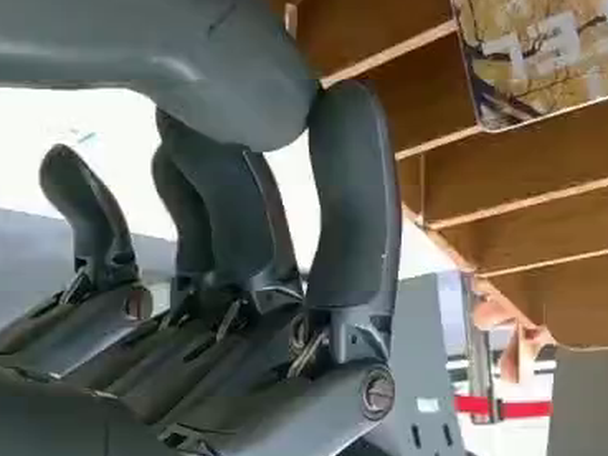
Q: In this photo, does the spot at pixel (508, 40) lie less than 0.27 m from the point the shot was taken from? (yes/no)
A: Yes
Q: Work out how far the spot at pixel (542, 95) is from the camera's viewpoint. Answer in m.
A: 0.115
Q: Tell me which of the spot at pixel (547, 86) and the spot at pixel (607, 258) is more distant from the lens.
A: spot at pixel (607, 258)
Q: i need the depth for the spot at pixel (111, 156)
Answer in m.
A: 0.368
Q: The spot at pixel (476, 189) is how far from the camera (m)?
A: 0.170
